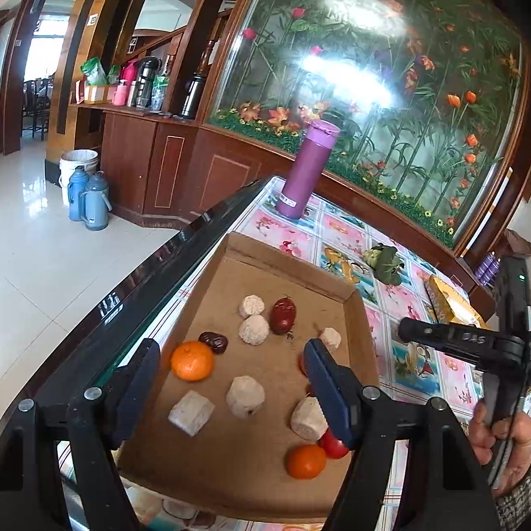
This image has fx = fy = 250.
Physically speaking, which is wider, the purple flask or the red date? Answer in JSON. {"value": "purple flask"}
Toward which side of the frame must the shallow cardboard tray at (351, 294) be moved to get to the pale chunk? Say left or right. Answer in JSON. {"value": "left"}
The shallow cardboard tray at (351, 294) stays put; if you carried the orange at (192, 360) there, would you move it right or left across the image? Answer in JSON. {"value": "right"}
Which horizontal direction does the purple flask take toward the orange at (192, 360) in this image, right or left? Answer in JSON. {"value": "left"}
